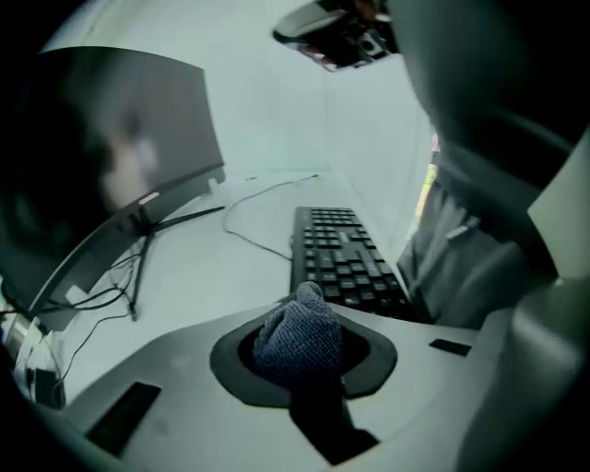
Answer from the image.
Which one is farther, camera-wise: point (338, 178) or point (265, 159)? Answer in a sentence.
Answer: Between point (338, 178) and point (265, 159), the one lying at greater depth is point (265, 159).
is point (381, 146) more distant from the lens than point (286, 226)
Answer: Yes.
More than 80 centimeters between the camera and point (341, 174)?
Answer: No.
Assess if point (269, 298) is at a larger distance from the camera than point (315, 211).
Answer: No.
